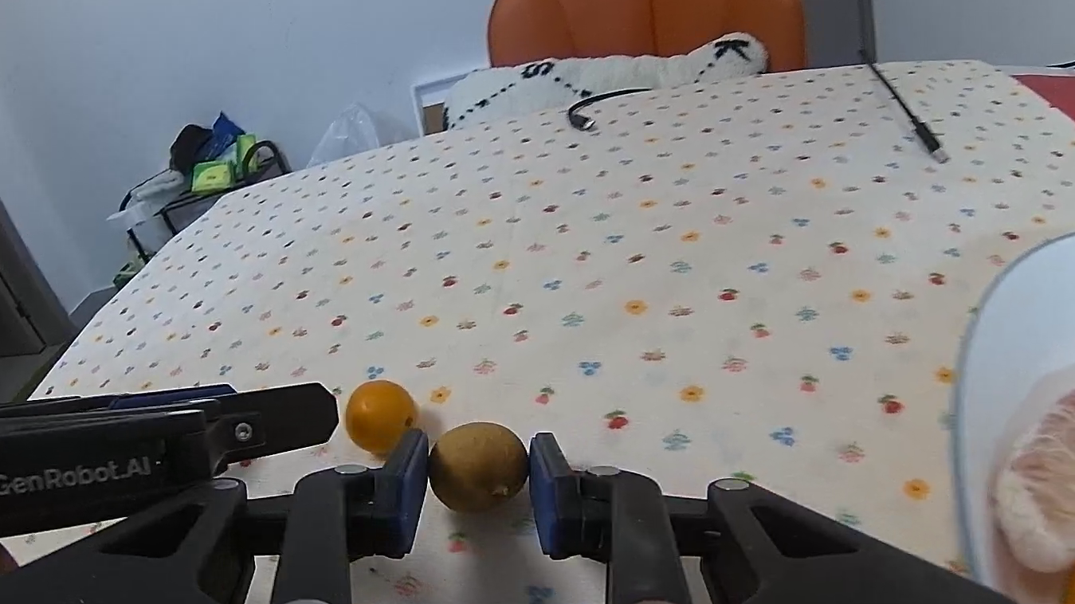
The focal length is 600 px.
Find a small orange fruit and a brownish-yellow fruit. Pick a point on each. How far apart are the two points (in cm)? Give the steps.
Small orange fruit: at (381, 405), depth ≈ 18.4 cm
Brownish-yellow fruit: at (478, 465), depth ≈ 12.9 cm
Difference across the image ≈ 3.1 cm
Depth difference = 18.4 − 12.9 = 5.5 cm
Total distance = √(difference across the image² + depth difference²) = √(3.1² + 5.5²) = 6.3 cm
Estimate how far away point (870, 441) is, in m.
0.14
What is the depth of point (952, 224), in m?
0.20
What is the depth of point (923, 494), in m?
0.12
